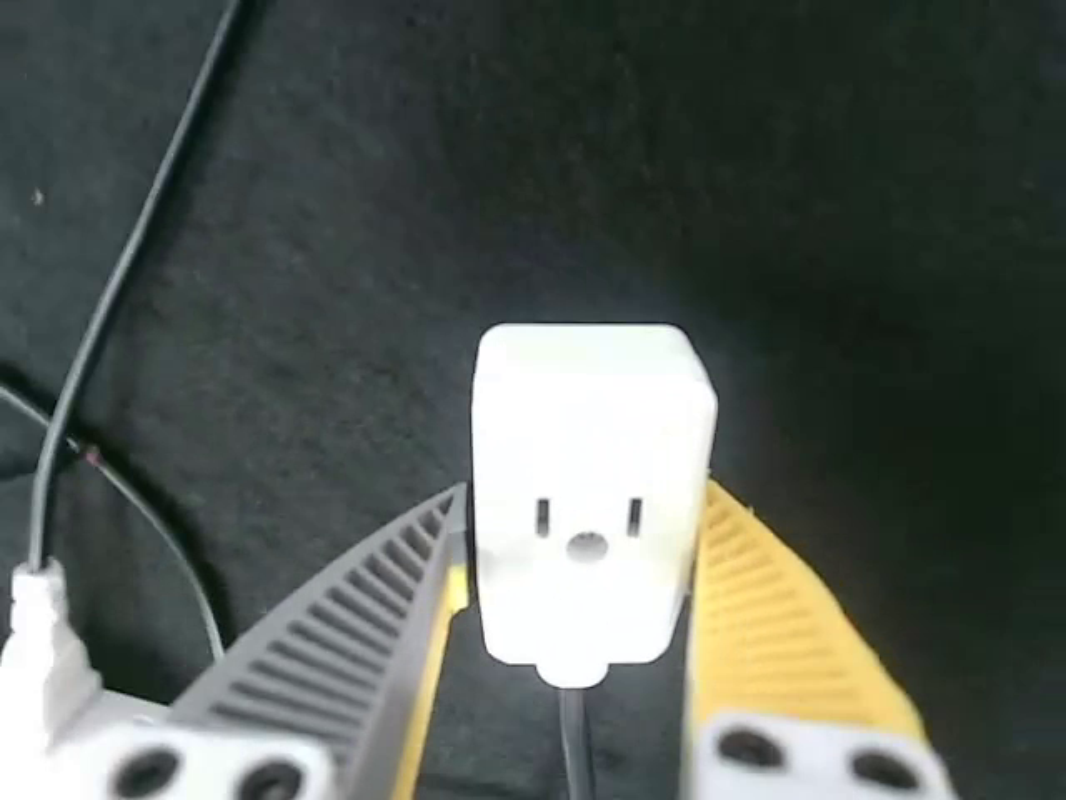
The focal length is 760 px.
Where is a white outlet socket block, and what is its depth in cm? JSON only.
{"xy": [590, 415], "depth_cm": 10.1}
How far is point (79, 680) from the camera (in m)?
0.17
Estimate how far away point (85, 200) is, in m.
0.15
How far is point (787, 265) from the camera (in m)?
0.15
